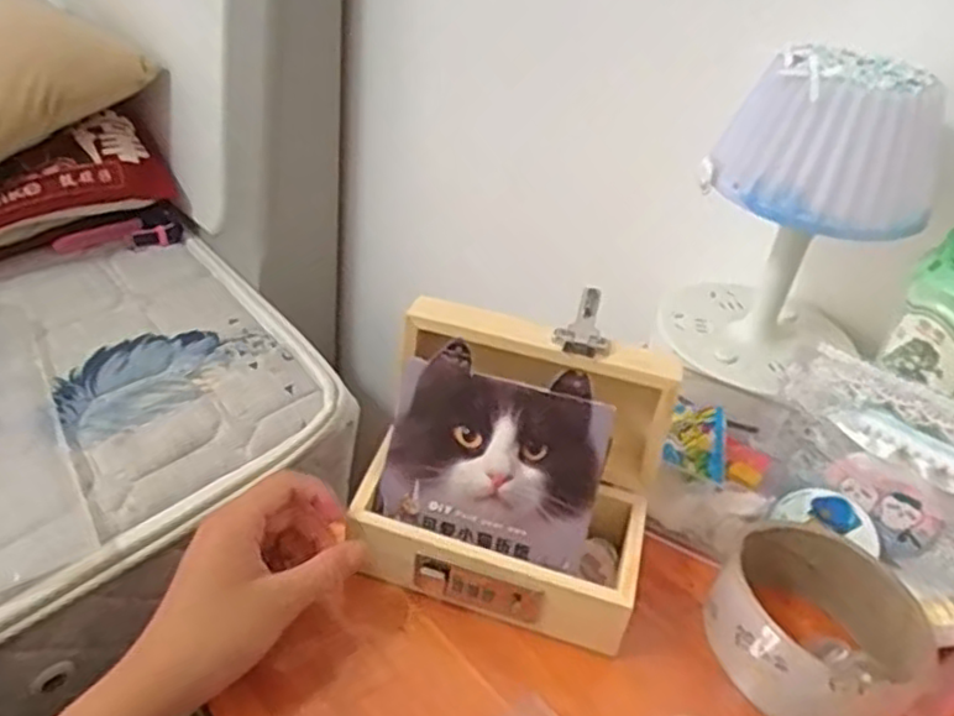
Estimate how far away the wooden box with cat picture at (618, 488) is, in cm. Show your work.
Edges: (545, 327), (476, 613)
True size: about 15.3 cm
Size in pixels = sqrt((545 - 476)^2 + (613 - 327)^2) = 294 px
Focal length: about 790 px
Distance = focal length * true size / size in pixels = 790 * 15.3 / 294 = 41.1 cm
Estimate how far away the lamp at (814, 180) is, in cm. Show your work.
Edges: (856, 51), (752, 393)
True size: about 21.4 cm
Size in pixels = sqrt((856 - 752)^2 + (393 - 51)^2) = 357 px
Distance = focal length * true size / size in pixels = 790 * 21.4 / 357 = 47.4 cm
